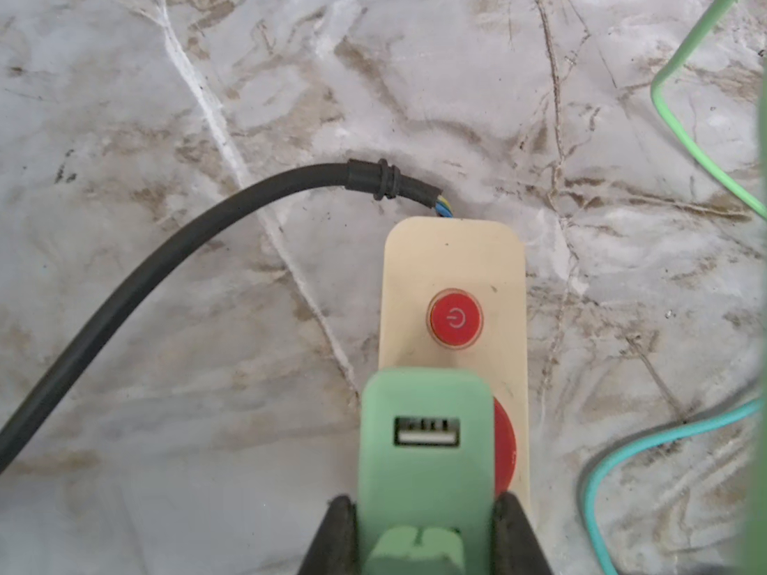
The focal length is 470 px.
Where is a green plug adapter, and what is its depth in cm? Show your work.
Position in the image: (424, 440)
Edges: (356, 510), (490, 513)
Apparent size = √((490 − 356)² + (513 − 510)²) = 134 px
Real size ≈ 2.5 cm
Depth = focal length × real size / apparent size = 470 × 2.5 / 134 = 8.8 cm
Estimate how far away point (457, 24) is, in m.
0.195
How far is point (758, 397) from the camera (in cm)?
17.4
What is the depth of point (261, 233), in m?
0.169
